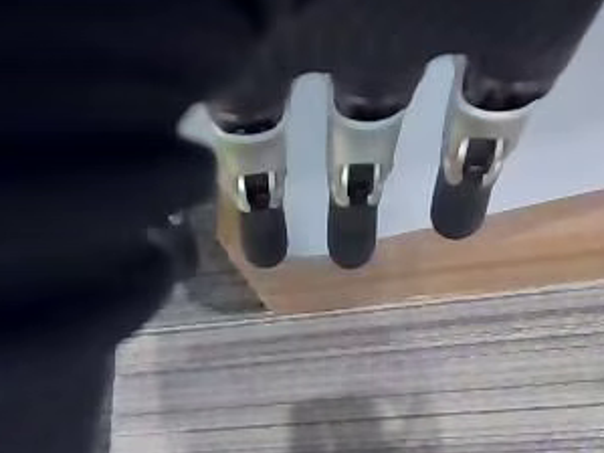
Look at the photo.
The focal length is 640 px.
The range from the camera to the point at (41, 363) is 2 inches.
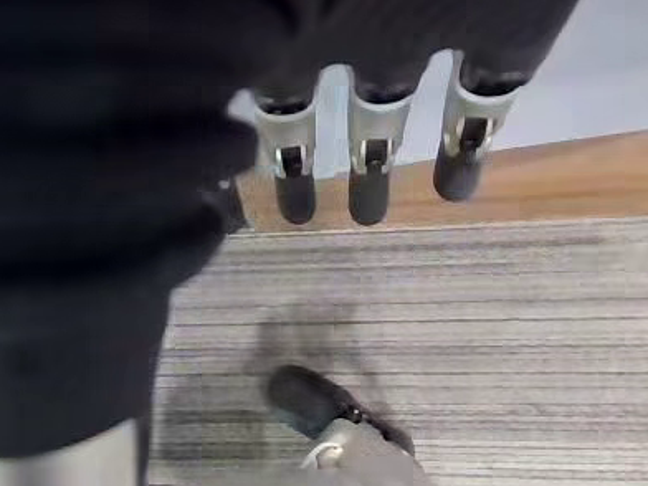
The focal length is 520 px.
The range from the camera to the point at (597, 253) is 23 inches.
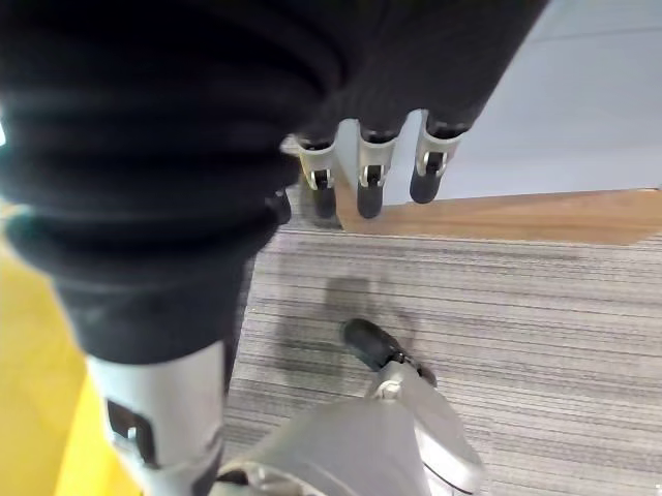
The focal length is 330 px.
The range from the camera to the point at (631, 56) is 9 inches.
